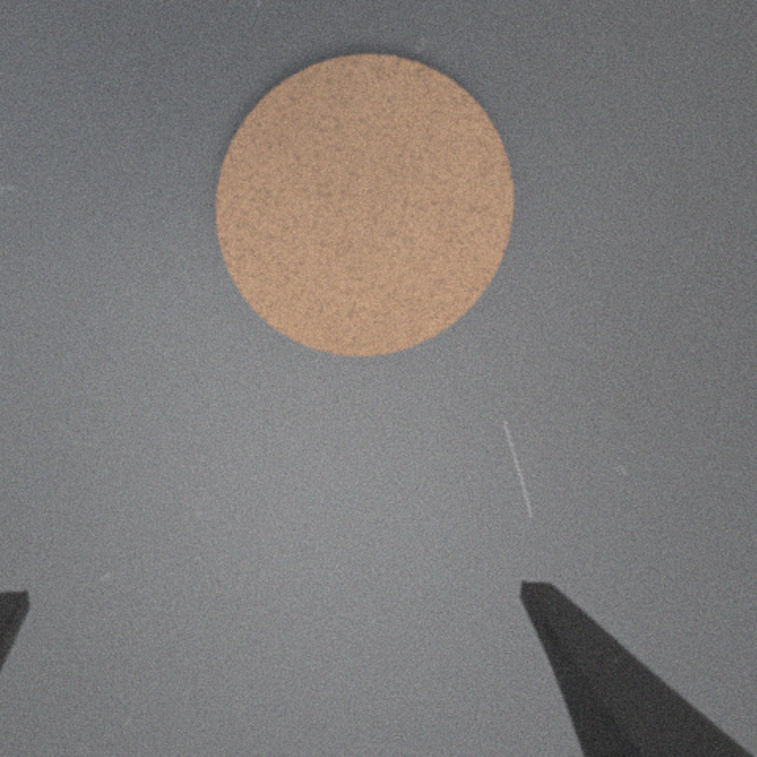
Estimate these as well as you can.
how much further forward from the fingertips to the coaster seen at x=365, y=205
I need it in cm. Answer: approx. 11.1 cm
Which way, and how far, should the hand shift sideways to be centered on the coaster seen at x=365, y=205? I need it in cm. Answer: right 2.7 cm
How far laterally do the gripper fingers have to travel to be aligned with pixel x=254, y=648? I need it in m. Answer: left 0.011 m
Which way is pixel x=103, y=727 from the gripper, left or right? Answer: left
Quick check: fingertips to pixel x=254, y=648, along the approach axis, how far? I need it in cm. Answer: approx. 11.5 cm
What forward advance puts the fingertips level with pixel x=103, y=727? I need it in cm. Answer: approx. 11.5 cm
